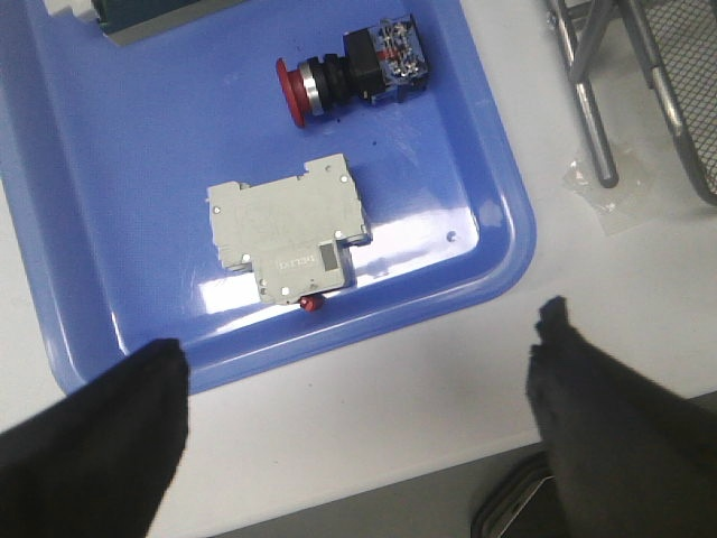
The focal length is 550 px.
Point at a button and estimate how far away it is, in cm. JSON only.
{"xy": [353, 68], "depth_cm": 28.9}
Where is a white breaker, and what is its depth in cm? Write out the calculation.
Position in the image: (288, 230)
Opposite edges: (219, 259), (367, 220)
Size in pixels = sqrt((367 - 219)^2 + (259 - 220)^2) = 153 px
Real size ≈ 7.8 cm
Distance = focal length * real size / size in pixels = 550 * 7.8 / 153 = 28.0 cm
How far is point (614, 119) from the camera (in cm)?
31.2
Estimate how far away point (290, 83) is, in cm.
28.4
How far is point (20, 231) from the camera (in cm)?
30.4
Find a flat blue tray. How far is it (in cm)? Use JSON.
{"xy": [471, 146], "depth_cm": 29.6}
